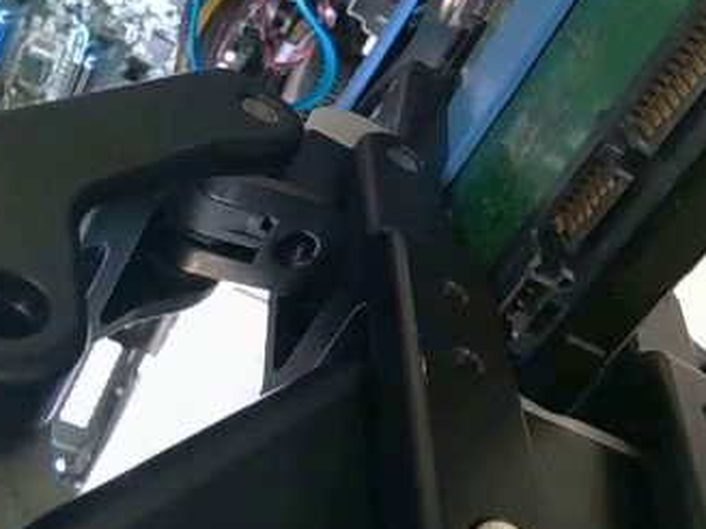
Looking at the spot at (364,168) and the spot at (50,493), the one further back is the spot at (364,168).
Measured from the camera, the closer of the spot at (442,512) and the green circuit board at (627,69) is the spot at (442,512).
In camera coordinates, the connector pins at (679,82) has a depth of 3.6 inches.
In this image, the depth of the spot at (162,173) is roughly 3.7 inches.
